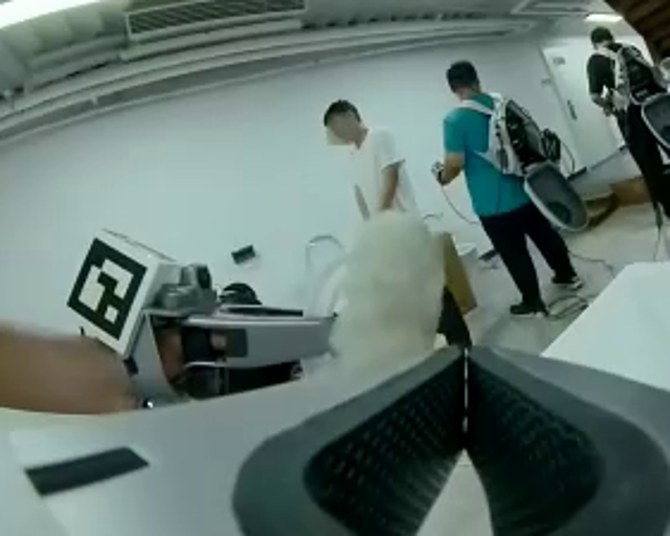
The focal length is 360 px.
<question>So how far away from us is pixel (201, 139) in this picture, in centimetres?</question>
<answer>279.3</answer>
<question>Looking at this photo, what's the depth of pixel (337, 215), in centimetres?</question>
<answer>307.0</answer>
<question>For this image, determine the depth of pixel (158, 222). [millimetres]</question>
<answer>2753</answer>
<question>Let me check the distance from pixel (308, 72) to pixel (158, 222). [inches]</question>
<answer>67.1</answer>
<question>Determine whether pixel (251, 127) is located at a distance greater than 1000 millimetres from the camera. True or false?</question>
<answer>True</answer>
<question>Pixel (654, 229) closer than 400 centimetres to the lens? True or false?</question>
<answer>True</answer>
